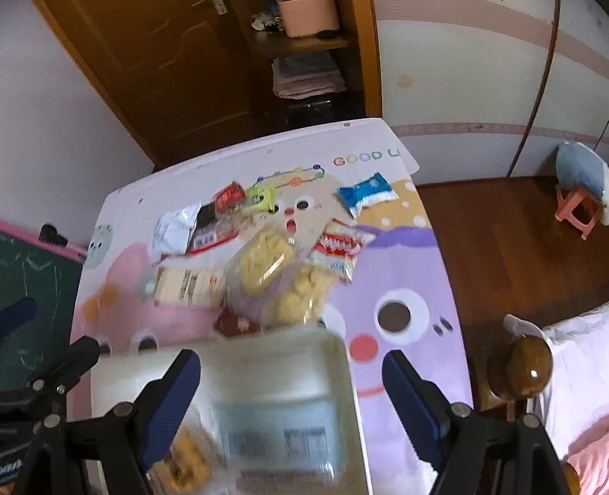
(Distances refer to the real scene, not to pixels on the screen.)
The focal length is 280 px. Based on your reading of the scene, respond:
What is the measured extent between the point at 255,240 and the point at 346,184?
162 millimetres

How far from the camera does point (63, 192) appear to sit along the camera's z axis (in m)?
0.832

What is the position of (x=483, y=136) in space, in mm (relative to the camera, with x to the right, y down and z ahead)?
(756, -493, 915)

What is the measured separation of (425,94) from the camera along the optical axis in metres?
0.771

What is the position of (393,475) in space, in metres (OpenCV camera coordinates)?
(0.101, 0.239, 0.207)

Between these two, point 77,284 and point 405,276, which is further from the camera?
point 77,284

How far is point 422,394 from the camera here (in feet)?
0.260

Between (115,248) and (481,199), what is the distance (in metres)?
1.417

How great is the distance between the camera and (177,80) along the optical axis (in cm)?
114.9

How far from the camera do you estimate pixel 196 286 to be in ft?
1.168

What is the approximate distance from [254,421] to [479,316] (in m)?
0.970

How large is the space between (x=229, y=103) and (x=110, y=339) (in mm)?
1394

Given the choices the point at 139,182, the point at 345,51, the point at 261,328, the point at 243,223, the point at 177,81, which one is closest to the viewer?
the point at 261,328

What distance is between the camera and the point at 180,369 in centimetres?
9.1

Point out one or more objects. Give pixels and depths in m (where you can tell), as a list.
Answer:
- bin (335, 356)
- cartoon-printed pastel table (406, 266): 0.326 m

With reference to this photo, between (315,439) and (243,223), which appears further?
(243,223)

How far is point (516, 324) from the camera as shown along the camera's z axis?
454mm

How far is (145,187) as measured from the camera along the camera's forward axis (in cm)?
52.2
